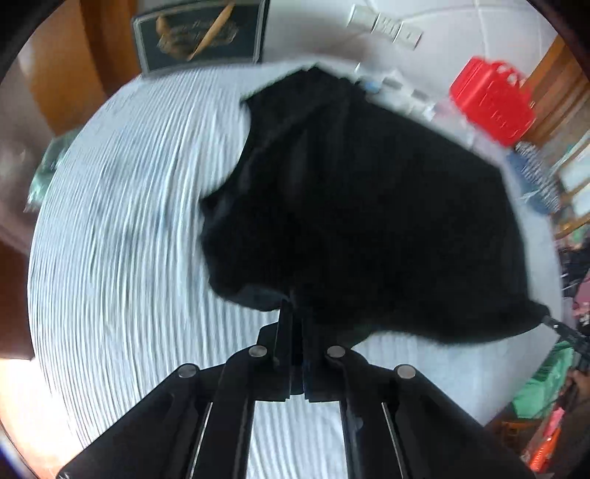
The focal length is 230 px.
Can you see a soft black garment?
Yes.
Could you figure out which of pixel column 262, row 372 and pixel column 370, row 175 is farther away?
pixel column 370, row 175
What's the range from the camera to pixel column 438, row 310? Give it in centimeters. Leave out the unit.
21.7
